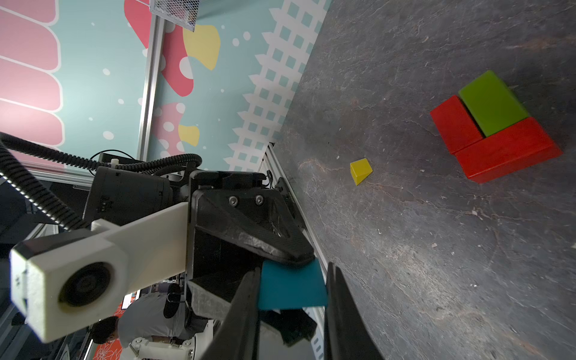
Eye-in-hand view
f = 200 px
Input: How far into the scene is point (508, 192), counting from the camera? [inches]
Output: 7.8
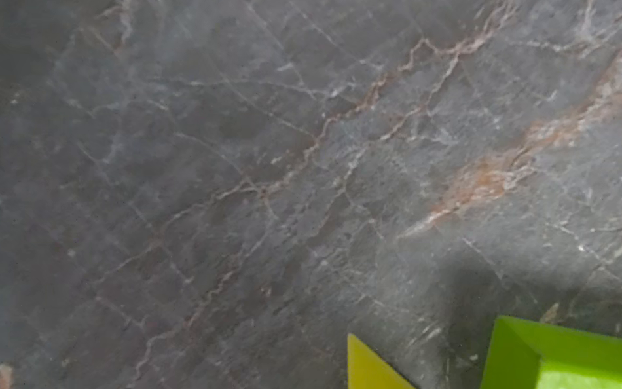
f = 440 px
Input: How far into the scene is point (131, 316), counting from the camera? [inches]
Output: 4.7
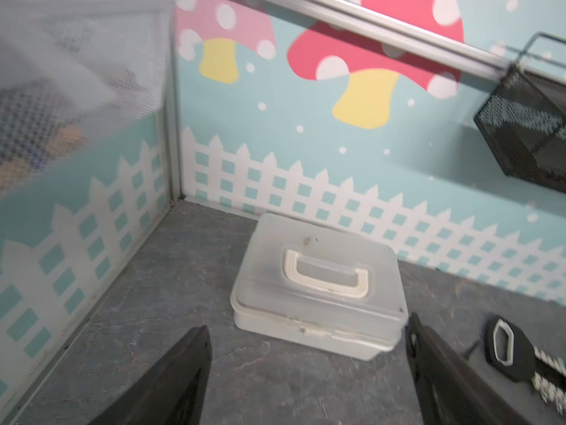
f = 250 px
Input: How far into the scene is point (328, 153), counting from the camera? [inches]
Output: 20.2
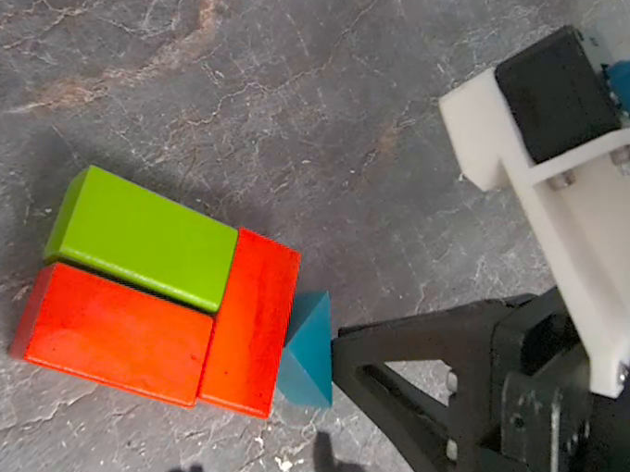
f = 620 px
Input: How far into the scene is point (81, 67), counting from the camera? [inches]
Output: 9.2
